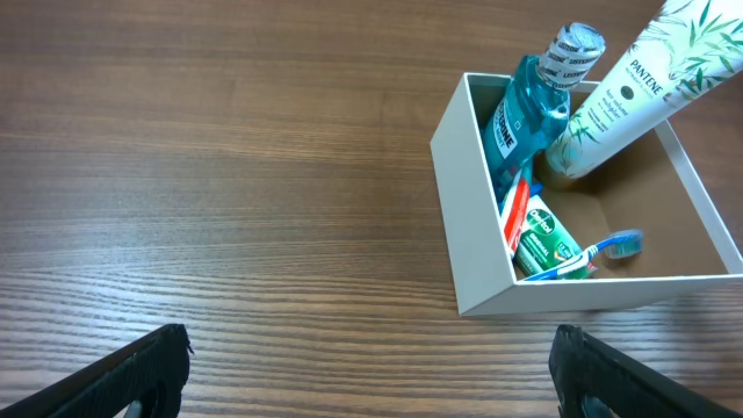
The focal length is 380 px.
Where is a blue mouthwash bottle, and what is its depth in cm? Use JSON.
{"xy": [527, 123], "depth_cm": 28.1}
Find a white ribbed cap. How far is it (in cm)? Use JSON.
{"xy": [569, 58], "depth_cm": 24.5}
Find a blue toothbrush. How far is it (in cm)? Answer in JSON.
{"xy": [622, 243], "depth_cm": 34.6}
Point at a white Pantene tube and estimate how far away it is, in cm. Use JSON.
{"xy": [682, 57], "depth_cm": 26.2}
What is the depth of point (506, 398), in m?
0.303
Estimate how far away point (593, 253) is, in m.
0.337
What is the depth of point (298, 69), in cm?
43.1
